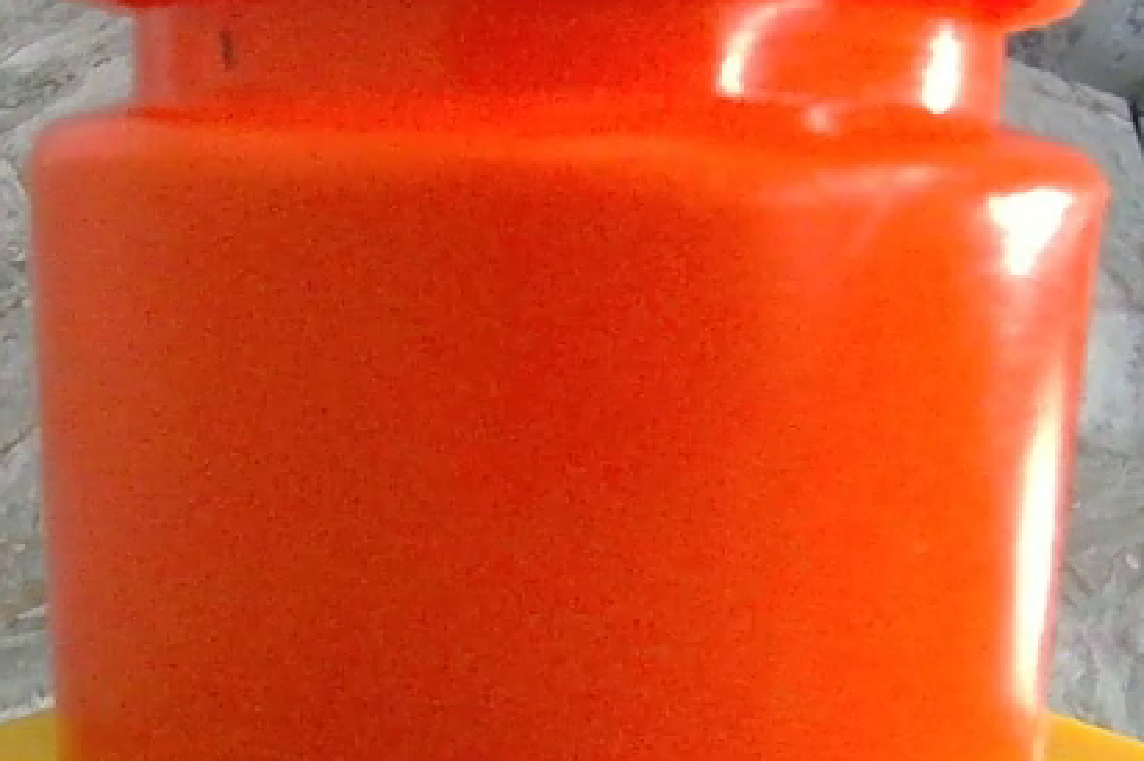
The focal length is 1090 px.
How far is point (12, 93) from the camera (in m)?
0.396
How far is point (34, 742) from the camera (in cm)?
7.4
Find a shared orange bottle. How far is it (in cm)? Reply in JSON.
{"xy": [565, 290], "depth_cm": 4.4}
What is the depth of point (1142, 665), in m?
0.342
